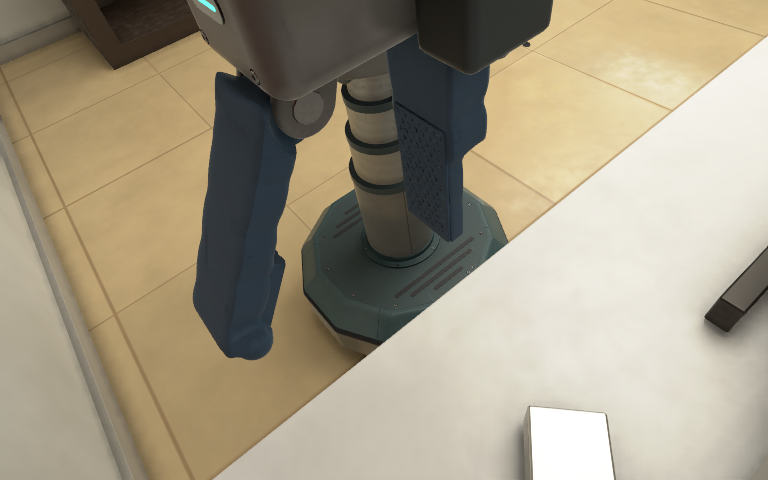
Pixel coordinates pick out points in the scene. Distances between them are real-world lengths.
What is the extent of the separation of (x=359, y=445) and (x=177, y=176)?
1.647m

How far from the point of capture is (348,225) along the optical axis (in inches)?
47.31

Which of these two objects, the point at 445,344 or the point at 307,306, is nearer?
the point at 445,344

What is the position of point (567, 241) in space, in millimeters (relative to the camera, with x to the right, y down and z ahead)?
(150, 1, 385)

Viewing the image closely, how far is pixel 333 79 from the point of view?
12.2cm

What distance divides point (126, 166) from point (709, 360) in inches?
77.00

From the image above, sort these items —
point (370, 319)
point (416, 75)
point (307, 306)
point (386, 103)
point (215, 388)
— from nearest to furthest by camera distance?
point (416, 75) < point (386, 103) < point (370, 319) < point (215, 388) < point (307, 306)

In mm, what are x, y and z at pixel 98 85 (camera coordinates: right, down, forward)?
(-1350, -731, 2227)

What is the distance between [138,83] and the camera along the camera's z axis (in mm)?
2189

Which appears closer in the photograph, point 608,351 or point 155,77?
point 608,351

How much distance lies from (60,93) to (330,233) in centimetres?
186.2

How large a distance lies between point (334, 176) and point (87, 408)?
3.142 feet

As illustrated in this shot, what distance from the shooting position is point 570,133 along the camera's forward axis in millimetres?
1597

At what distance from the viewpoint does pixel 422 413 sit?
0.315 m

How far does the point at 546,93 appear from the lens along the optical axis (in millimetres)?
1747

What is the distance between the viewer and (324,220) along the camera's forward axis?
1.227 metres

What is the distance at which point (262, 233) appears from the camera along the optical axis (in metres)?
0.148

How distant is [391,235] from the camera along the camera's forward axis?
1.034m

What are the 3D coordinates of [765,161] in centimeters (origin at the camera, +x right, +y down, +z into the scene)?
(33.2, -6.8, 41.0)

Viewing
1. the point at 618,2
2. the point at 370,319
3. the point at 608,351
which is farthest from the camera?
the point at 618,2

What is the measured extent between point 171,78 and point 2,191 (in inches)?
35.72

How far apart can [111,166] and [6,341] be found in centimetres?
105.4

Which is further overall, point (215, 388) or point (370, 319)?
point (215, 388)
